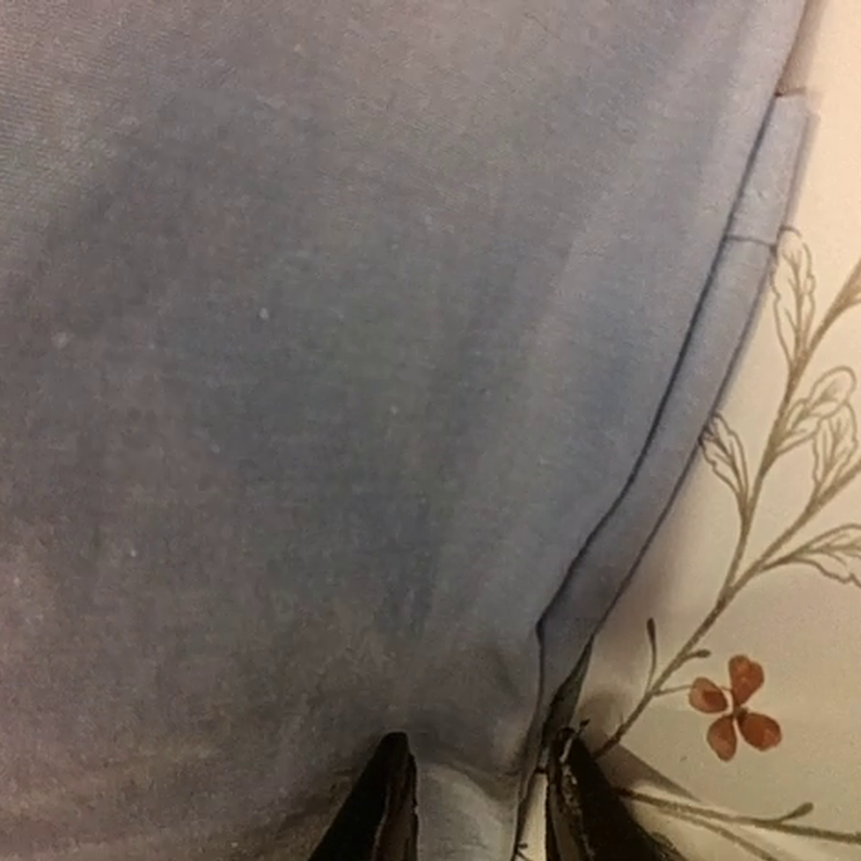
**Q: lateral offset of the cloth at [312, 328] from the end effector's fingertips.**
17 mm left.

